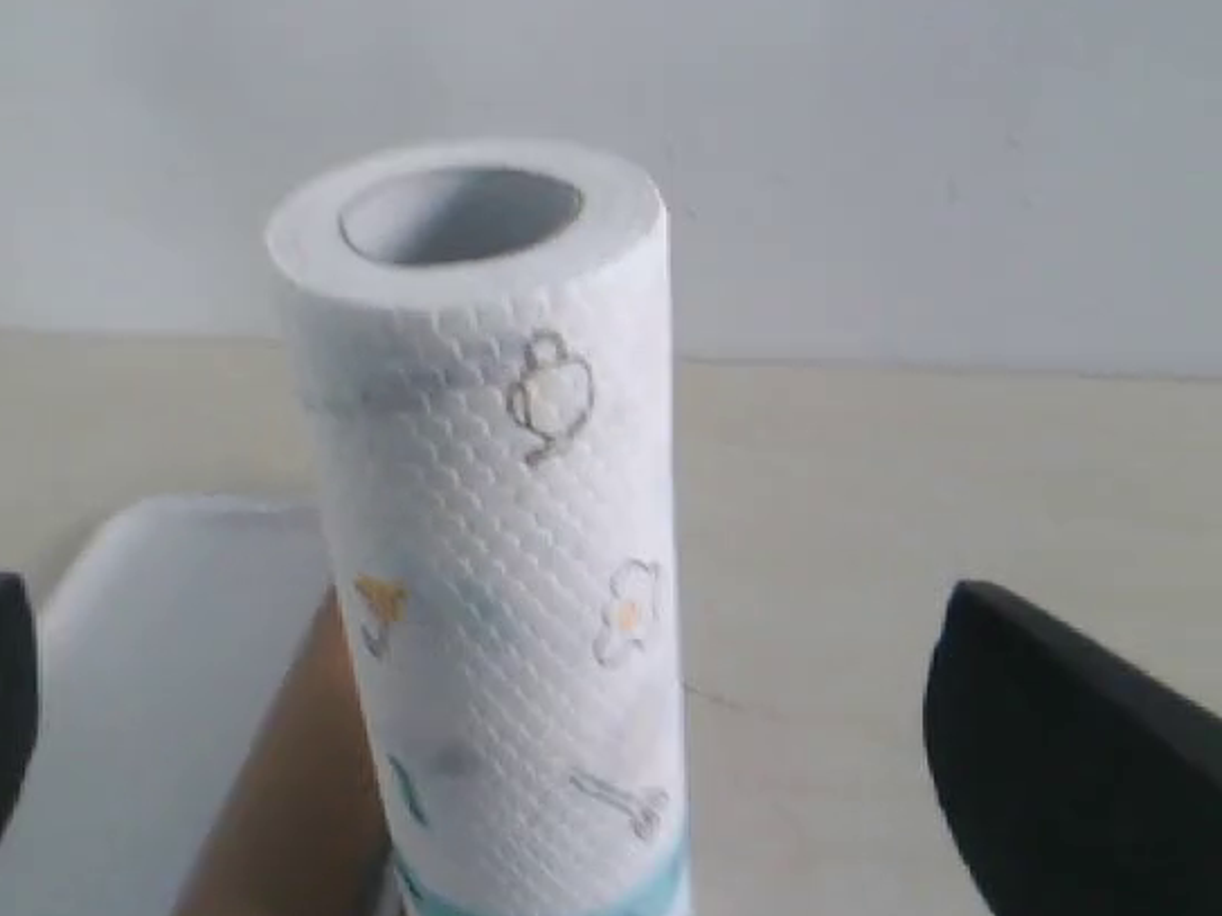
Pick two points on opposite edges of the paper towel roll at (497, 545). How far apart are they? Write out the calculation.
Physical size ≈ 7.6 cm
Endpoints: (330, 551), (672, 539)
Size in the image = sqrt((672 - 330)^2 + (551 - 539)^2) = 342 px
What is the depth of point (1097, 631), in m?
0.44
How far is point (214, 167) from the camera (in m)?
0.65
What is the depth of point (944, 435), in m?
0.56
